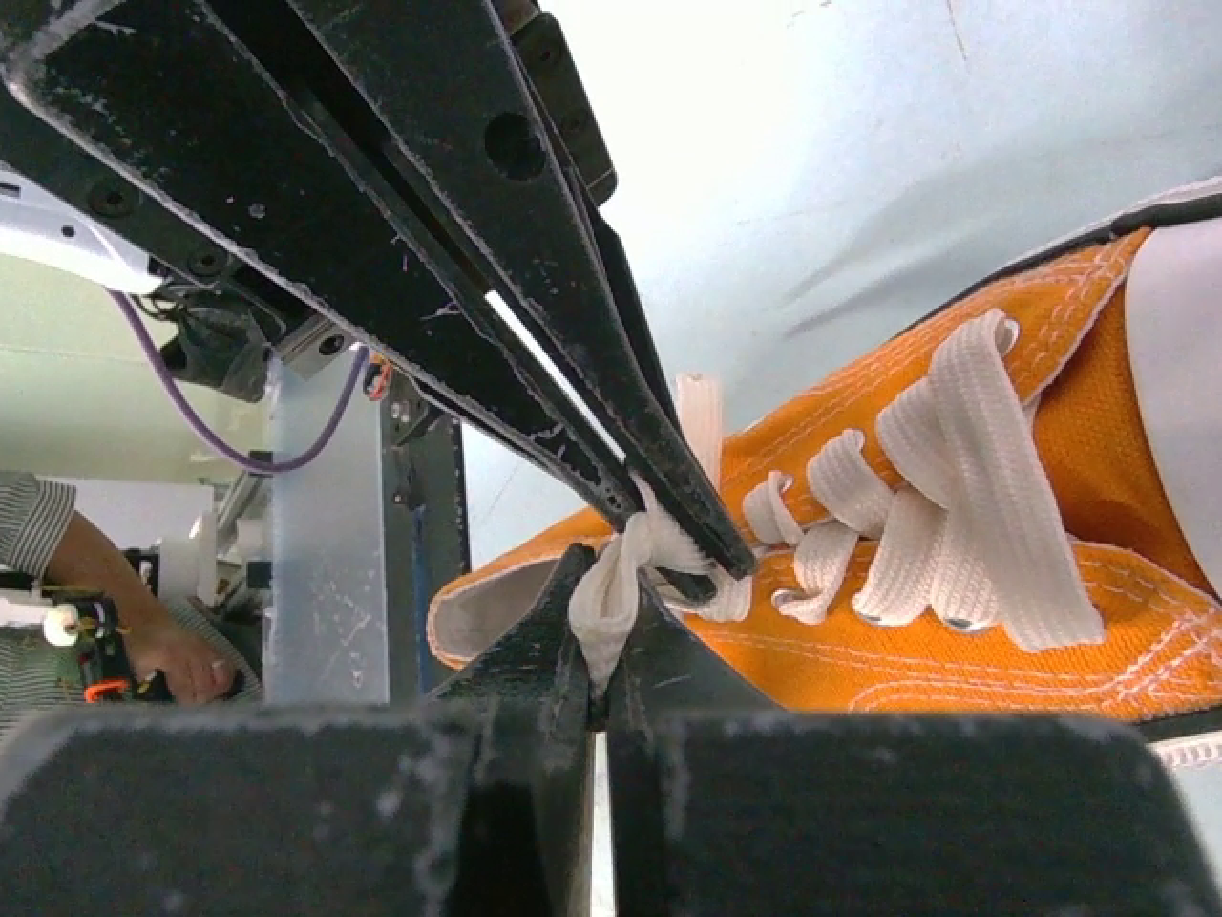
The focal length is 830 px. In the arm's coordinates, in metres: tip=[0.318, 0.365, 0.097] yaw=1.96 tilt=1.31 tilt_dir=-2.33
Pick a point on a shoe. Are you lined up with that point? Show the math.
Shoe: at (1070, 505)
Spot straight below the gripper: (918, 571)
Offset right in the picture ≈ 0.061 m
Offset up in the picture ≈ 0.004 m
Picture right, in the arm's axes = (cos(yaw), sin(yaw)) = (cos(1.96), sin(1.96)) = (-0.379, 0.925)
Picture up, in the arm's axes = (-sin(yaw), cos(yaw)) = (-0.925, -0.379)
Move = offset right × picture right + offset up × picture up = 0.061 × (-0.379, 0.925) + 0.004 × (-0.925, -0.379) = (-0.027, 0.055) m
Target = tip + move = (0.318, 0.365) + (-0.027, 0.055) = (0.291, 0.420) m
Length of the move = √((-0.027)² + 0.055²) = 0.061 m
Lined up (within 0.02 m)? 0.061 ≥ 0.02, so no
